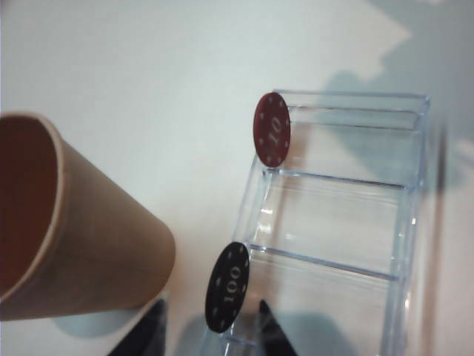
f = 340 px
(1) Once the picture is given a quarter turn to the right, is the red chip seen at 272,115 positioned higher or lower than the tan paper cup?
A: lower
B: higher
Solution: A: lower
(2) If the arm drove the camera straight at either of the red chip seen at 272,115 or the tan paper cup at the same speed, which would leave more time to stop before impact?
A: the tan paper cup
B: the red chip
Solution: B: the red chip
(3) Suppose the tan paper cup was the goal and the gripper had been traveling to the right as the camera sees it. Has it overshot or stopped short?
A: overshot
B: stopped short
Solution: A: overshot
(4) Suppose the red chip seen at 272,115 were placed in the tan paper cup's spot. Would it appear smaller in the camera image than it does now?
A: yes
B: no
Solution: B: no
